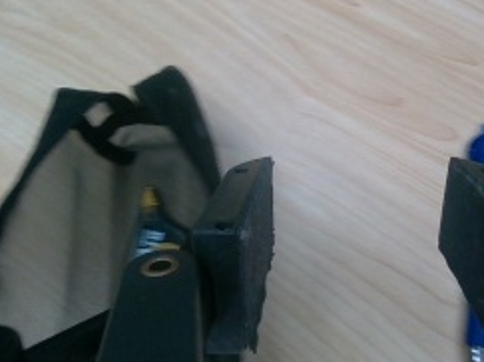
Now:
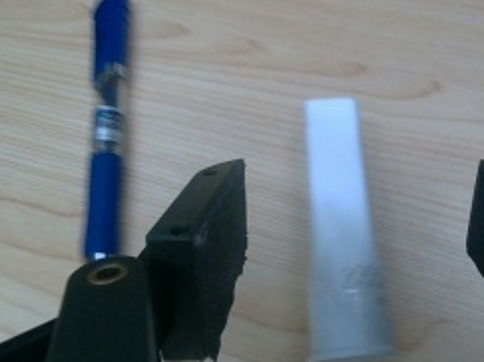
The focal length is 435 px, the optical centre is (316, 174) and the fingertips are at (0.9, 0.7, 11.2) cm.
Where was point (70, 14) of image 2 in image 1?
[443, 135]
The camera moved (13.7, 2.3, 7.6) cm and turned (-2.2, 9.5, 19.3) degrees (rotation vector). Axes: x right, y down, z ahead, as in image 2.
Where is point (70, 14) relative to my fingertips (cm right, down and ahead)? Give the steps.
In image 1: (443, 135)
Lens distortion: small
Corrected for the turn = (443, 135) rotated by (2.2, -9.5, -19.3) degrees = (347, 93)
Parallax in x = 347 - 70 = 277 px
Pixels from centre = 347 - 316 = 31 px
Depth = (focal length * move right - pixels from centre * move ahead) / parallax = (435 * 13.7 - 31 * 7.6) / 277 = (5959.5 - 235.6) / 277 = 5723.9 / 277 = 20.7 cm
Right of the camera ≈ -11.9 cm
Down from the camera ≈ -7.7 cm
Offset = (right, down, depth) - fingertips = (-11.9, -7.7, 20.7) - (0.9, 0.7, 11.2) = (-12.8, -8.4, 9.5) cm
Would closing now pinch that exact spot? no
